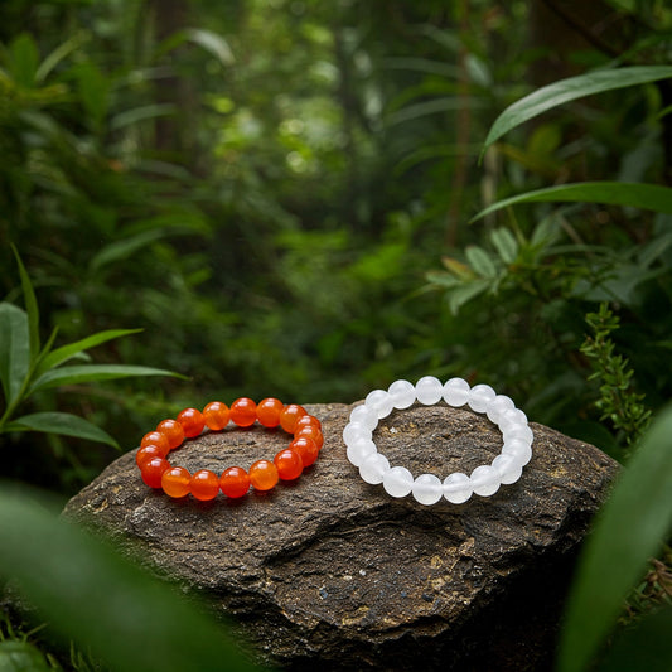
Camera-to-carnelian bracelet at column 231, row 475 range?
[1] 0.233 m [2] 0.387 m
2
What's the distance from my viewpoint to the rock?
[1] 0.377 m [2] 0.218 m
1
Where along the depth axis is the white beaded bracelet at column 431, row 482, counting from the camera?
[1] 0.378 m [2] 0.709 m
1
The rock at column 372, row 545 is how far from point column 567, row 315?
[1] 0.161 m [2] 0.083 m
1
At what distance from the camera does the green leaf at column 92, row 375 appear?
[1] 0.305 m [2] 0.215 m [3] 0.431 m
3
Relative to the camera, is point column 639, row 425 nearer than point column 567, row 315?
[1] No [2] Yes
2
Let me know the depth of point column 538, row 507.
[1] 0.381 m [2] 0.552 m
1
